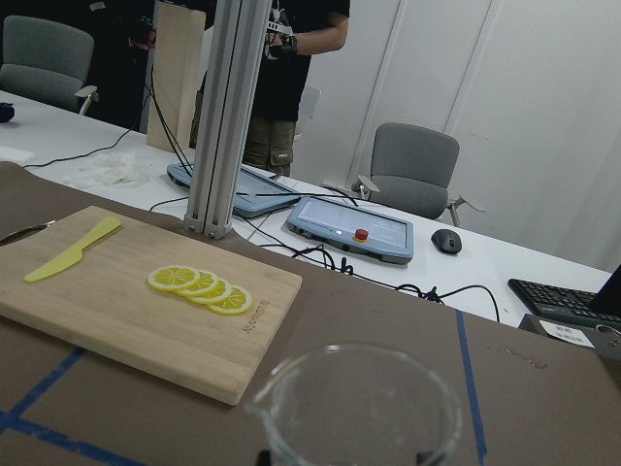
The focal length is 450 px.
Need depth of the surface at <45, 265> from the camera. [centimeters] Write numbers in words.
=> fifty centimetres
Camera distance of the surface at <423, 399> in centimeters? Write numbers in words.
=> forty-eight centimetres
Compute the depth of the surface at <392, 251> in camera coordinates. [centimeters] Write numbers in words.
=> ninety-nine centimetres
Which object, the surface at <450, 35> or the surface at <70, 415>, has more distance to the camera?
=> the surface at <450, 35>
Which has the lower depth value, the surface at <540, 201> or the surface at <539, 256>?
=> the surface at <539, 256>
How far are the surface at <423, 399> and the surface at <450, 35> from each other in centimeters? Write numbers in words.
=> two hundred eighteen centimetres
